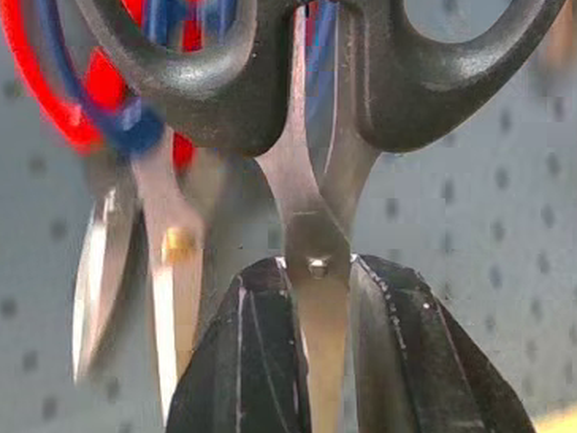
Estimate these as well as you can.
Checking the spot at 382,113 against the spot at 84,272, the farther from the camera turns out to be the spot at 84,272.
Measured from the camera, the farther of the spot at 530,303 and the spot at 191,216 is the spot at 530,303.
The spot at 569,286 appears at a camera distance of 29.9 cm.
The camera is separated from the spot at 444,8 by 21.6 cm.
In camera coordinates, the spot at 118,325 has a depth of 22.7 cm.
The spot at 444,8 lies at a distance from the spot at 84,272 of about 15.2 cm.
